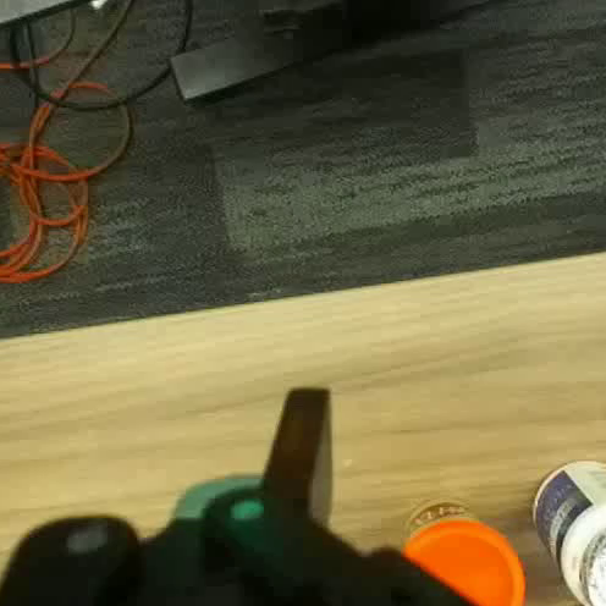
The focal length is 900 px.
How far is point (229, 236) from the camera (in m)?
1.453
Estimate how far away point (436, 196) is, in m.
1.453
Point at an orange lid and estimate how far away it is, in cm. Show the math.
Pixel: (457, 547)
Edge pixels: (426, 527), (525, 594)
Size in pixels = sqrt((525 - 426)^2 + (594 - 527)^2) = 120 px
True size: about 4.5 cm
Depth = focal length * true size / size in pixels = 900 * 4.5 / 120 = 33.8 cm
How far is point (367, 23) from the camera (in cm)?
138.6
